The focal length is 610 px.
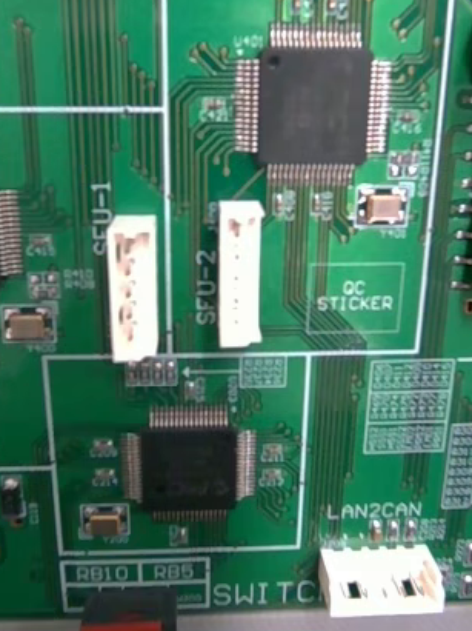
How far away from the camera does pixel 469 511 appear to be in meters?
0.069

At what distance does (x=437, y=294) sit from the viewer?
6.0cm

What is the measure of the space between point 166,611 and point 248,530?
1.2 cm

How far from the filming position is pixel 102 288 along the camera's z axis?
0.057 meters

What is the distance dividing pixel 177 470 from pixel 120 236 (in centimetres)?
2.6

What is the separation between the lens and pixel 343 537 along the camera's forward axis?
0.069 m

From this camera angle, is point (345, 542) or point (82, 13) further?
point (345, 542)

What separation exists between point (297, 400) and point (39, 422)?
2.6 centimetres

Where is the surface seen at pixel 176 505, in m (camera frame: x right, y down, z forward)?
(-0.006, 0.020, 0.065)

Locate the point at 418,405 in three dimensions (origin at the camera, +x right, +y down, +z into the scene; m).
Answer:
(0.019, 0.009, 0.064)

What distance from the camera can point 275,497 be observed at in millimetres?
67

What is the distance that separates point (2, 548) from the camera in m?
0.067

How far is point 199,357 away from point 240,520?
0.065ft

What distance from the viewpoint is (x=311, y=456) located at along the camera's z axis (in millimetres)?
65

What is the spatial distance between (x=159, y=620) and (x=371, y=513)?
25 mm

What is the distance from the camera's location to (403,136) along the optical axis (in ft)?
0.177

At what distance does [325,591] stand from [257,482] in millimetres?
15

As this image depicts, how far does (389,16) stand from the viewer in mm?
50

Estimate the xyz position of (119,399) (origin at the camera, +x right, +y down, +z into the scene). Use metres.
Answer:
(-0.012, 0.008, 0.061)
